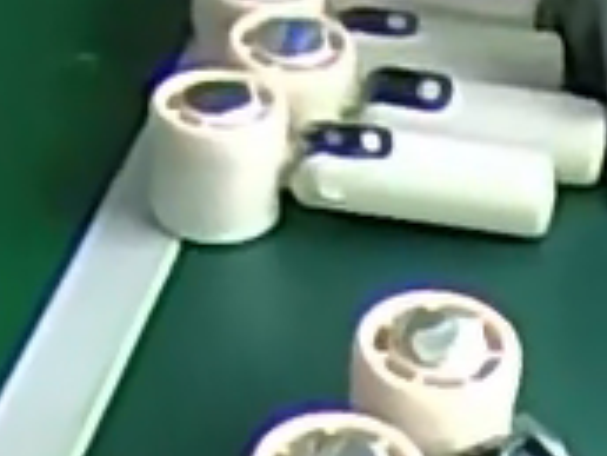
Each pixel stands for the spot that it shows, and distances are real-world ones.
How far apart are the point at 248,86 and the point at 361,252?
0.275ft

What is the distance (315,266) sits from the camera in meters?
0.836

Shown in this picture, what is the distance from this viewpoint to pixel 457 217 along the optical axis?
830mm

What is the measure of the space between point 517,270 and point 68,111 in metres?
0.267

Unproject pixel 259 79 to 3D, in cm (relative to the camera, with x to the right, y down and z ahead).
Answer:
(-1.9, -6.2, 83.3)

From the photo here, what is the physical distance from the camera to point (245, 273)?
838 millimetres

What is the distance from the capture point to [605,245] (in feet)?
2.713

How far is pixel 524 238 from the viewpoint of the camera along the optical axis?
2.734ft

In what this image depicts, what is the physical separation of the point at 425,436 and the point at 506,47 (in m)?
0.311

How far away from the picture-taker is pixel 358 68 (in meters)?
0.867

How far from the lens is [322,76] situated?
0.855 m

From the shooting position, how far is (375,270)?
2.753 ft

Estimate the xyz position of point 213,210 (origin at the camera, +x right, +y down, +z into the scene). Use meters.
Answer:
(-0.037, -0.007, 0.826)

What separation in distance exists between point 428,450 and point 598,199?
229 mm

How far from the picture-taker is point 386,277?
2.756 feet

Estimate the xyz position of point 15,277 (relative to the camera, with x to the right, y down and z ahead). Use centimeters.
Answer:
(-12.2, 2.1, 83.6)

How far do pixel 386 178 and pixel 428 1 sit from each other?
0.498ft
